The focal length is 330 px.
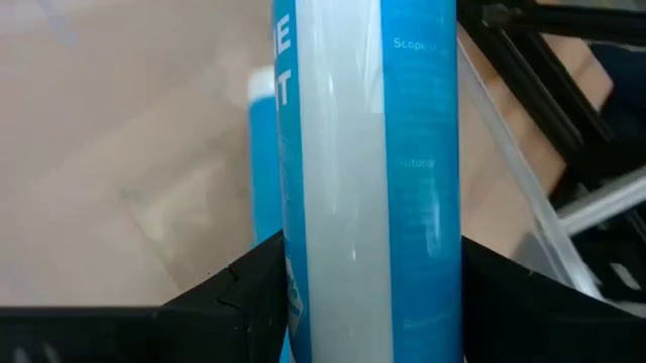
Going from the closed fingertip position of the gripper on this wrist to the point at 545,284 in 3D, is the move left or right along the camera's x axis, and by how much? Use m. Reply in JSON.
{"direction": "right", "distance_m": 0.034}

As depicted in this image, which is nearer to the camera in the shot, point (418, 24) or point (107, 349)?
point (107, 349)

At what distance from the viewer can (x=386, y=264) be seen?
0.067m

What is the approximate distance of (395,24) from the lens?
6.6 centimetres

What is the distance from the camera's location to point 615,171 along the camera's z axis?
37.1 cm

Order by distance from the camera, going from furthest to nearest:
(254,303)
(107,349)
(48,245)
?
(48,245) > (254,303) > (107,349)

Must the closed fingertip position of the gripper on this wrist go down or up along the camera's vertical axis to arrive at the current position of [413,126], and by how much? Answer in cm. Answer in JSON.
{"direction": "up", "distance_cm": 3.1}

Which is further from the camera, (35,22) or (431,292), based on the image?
(35,22)

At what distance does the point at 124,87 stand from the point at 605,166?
501mm

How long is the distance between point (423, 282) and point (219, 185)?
0.209 m

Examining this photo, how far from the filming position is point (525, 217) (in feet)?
1.227

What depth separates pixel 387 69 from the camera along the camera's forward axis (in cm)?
6.7

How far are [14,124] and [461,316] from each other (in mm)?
274

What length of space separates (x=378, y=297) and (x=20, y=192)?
0.243 meters

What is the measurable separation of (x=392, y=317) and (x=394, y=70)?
5.1 centimetres

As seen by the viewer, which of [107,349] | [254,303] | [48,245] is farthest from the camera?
[48,245]

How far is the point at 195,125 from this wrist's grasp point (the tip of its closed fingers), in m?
0.190

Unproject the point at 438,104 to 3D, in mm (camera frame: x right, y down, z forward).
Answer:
(24, -17, 70)

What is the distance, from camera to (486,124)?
0.376 m

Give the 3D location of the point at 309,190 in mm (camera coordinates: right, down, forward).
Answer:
(-4, 1, 70)

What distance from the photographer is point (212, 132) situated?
254 mm

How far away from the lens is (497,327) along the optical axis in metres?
0.062

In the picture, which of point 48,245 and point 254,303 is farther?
point 48,245

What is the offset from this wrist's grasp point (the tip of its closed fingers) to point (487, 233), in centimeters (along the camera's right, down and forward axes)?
(16.2, 3.3, 23.8)

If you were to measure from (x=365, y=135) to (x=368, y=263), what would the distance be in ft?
0.086

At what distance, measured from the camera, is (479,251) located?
0.082 m

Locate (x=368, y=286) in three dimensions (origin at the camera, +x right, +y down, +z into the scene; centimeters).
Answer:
(0.9, 2.1, 6.7)
